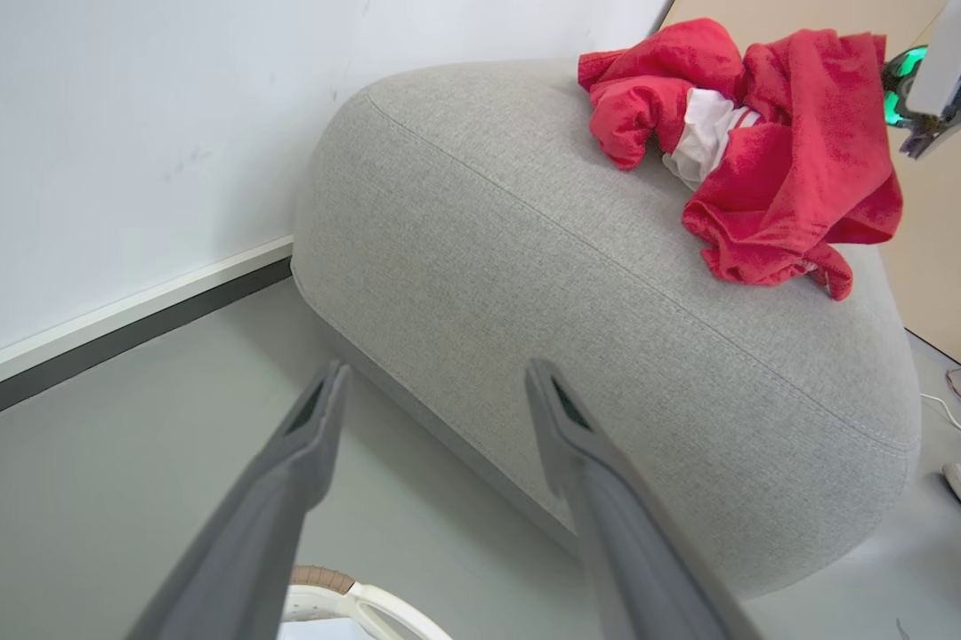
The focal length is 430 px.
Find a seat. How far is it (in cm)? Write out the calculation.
Position in the image: (569, 293)
Endpoints: (317, 143), (893, 505)
Size in the image = √((893 − 317)² + (505 − 143)²) = 680 px
Physical size ≈ 51.5 cm
Distance = focal length × physical size / size in the image = 430 × 51.5 / 680 = 32.6 cm
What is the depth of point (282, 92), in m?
0.456
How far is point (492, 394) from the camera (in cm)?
37.1
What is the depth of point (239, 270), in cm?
56.2
